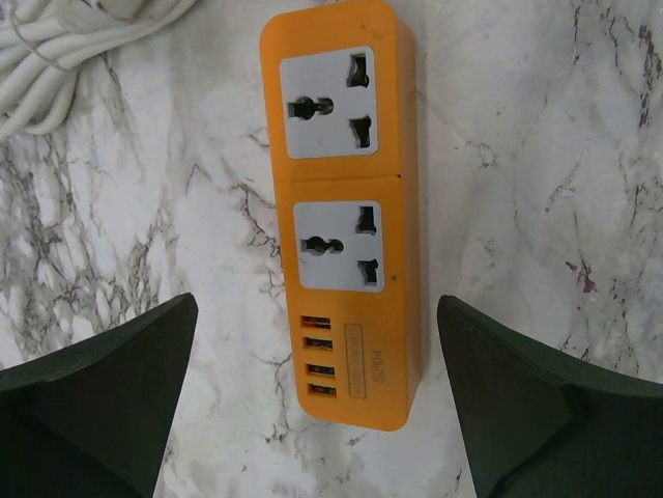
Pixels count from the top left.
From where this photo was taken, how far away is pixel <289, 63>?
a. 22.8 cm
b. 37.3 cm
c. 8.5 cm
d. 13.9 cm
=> d. 13.9 cm
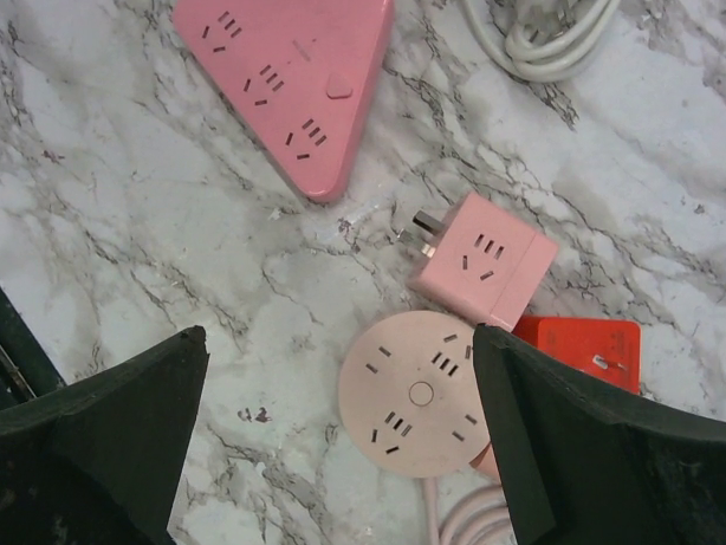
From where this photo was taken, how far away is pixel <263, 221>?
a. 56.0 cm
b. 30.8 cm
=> b. 30.8 cm
